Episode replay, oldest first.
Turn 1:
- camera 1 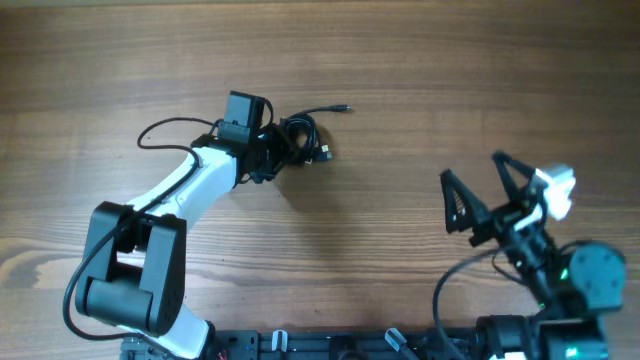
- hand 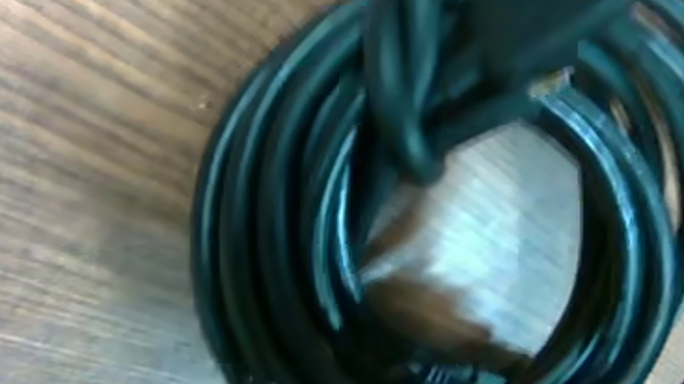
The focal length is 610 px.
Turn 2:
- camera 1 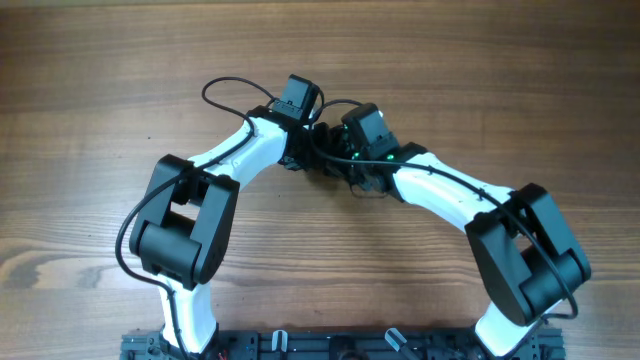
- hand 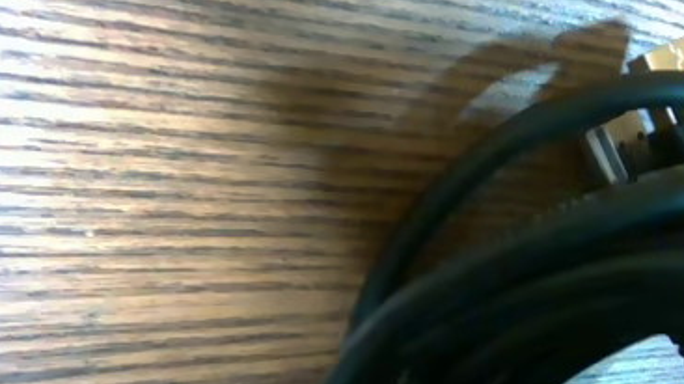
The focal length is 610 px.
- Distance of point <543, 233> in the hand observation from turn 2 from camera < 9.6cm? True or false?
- true
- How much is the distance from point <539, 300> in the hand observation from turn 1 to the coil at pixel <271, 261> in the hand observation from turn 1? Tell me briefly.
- Straight line: 9.5cm.
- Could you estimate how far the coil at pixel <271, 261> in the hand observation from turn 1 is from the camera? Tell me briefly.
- That's 10.8cm.
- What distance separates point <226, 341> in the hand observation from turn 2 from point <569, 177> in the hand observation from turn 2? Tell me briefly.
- About 6.4cm, straight-line.
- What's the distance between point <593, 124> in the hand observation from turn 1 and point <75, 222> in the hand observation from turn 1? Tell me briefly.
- My estimate is 9.3cm.
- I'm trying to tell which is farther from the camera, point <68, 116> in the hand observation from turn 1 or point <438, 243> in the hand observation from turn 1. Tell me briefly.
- Farther: point <438, 243> in the hand observation from turn 1
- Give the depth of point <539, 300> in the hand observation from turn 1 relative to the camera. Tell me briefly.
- Around 17.0cm.
